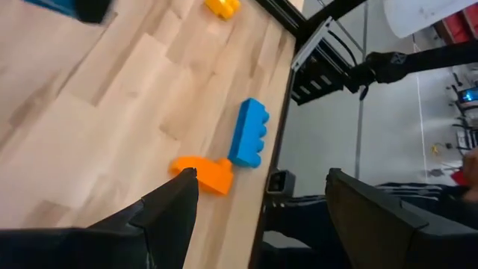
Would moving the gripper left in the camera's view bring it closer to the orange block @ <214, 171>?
Yes
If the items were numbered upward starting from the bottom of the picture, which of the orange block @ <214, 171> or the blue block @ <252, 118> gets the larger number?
The blue block
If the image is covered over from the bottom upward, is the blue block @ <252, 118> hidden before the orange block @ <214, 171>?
No
